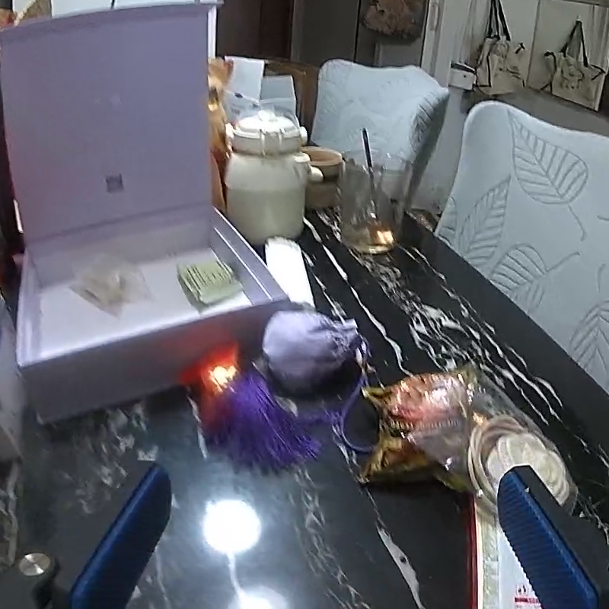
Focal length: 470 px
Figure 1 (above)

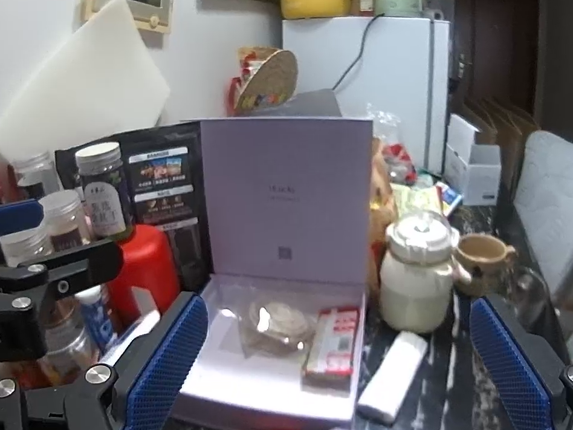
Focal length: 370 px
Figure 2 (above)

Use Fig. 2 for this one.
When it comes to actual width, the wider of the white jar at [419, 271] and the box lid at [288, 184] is the box lid.
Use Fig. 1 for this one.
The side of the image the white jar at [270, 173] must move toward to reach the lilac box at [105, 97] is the left.
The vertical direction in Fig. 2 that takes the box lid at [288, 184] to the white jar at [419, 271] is down.
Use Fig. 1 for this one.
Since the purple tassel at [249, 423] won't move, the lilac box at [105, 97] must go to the right in the image to meet it.
